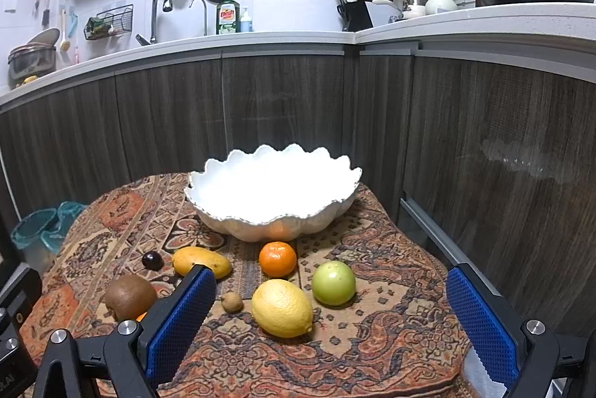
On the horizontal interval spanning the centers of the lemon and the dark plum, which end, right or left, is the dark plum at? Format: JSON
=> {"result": "left"}
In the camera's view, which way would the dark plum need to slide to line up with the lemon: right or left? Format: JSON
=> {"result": "right"}
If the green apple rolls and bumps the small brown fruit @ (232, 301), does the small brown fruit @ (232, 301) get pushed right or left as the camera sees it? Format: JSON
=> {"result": "left"}
